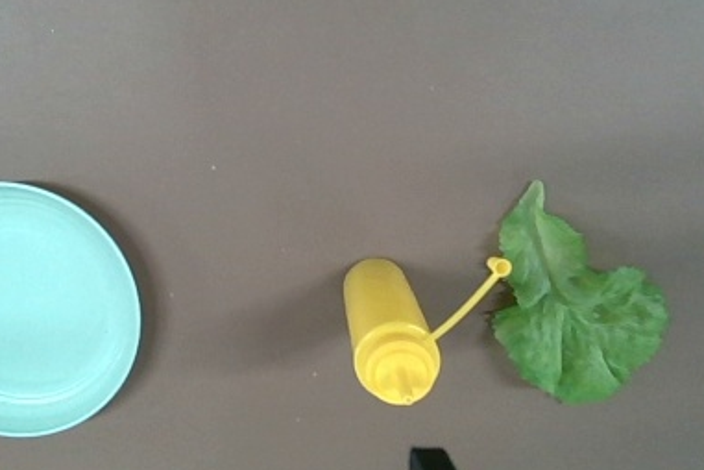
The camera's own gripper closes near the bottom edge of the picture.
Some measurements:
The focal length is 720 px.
find the forward offset of the leaf seen at column 582, row 328 from the fingertips along the tool axis
Tell me briefly.
=> Around 34.7 cm forward.
How far does the hand need to go straight ahead to be even with the mint-green plate seen at column 8, row 293? Answer in a sentence.
=> That'd be 37.8 cm.
Where does the mint-green plate seen at column 8, row 293 sit, left or right, with respect to the gripper? Answer in a sentence.
=> I'm going with left.
What lateral offset separates the leaf seen at column 582, row 328 from the gripper's fingertips? Tell me briefly.
=> Roughly 25.6 cm to the right.
